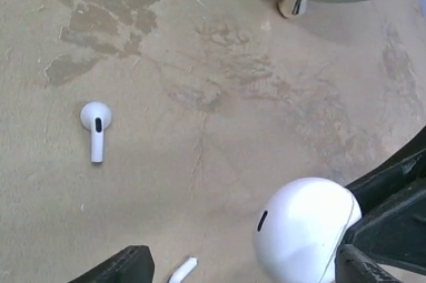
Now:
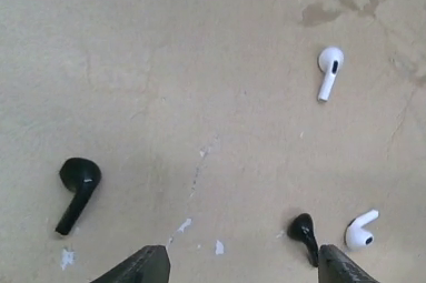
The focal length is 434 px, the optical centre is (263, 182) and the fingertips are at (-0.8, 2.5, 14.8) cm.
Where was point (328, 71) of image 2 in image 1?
[93, 131]
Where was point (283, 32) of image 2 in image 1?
[26, 100]
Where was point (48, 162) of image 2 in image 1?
out of view
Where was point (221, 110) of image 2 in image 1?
out of view
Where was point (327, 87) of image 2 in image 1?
[97, 147]
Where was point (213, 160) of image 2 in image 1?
out of view
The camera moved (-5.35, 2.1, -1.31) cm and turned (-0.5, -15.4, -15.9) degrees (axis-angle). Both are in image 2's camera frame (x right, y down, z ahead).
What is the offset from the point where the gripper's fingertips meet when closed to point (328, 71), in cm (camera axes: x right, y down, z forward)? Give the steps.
Same point in image 1: (93, 131)
Lens distortion: small
Corrected for the turn = (93, 131) rotated by (0.5, 15.4, 15.9) degrees = (235, 104)
Disparity in x = 235 − 328 = -93 px
Pixels from centre = 235 − 263 = -28 px
Depth = (focal length × move right − pixels from centre × move ahead) / disparity = (434 × (-5.35) − (-28) × (-1.31)) / (-93) = (-2321.9 − 36.68) / (-93) = -2358.58 / (-93) = 25.4 cm
Right of the camera = (x − centre x) × depth / focal length = (328 − 263) × 25.4 / 434 = 3.8 cm
Down from the camera = (y − centre y) × depth / focal length = (71 − 182) × 25.4 / 434 = -6.5 cm
Offset = (right, down, depth) − fingertips = (3.8, -6.5, 25.4) − (-0.8, 2.5, 14.8) = (4.6, -9.0, 10.6) cm
Would closing now pinch that exact spot? no
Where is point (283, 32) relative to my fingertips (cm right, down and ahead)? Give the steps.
Same point in image 1: (26, 100)
Lens distortion: small
Corrected for the turn = (26, 100) rotated by (0.5, 15.4, 15.9) degrees = (187, 63)
Disparity in x = 187 − 283 = -96 px
Pixels from centre = 187 − 263 = -76 px
Depth = (focal length × move right − pixels from centre × move ahead) / disparity = (434 × (-5.35) − (-76) × (-1.31)) / (-96) = (-2321.9 − 99.56) / (-96) = -2421.46 / (-96) = 25.2 cm
Right of the camera = (x − centre x) × depth / focal length = (283 − 263) × 25.2 / 434 = 1.2 cm
Down from the camera = (y − centre y) × depth / focal length = (32 − 182) × 25.2 / 434 = -8.7 cm
Offset = (right, down, depth) − fingertips = (1.2, -8.7, 25.2) − (-0.8, 2.5, 14.8) = (2.0, -11.2, 10.4) cm
Would closing now pinch that exact spot? no
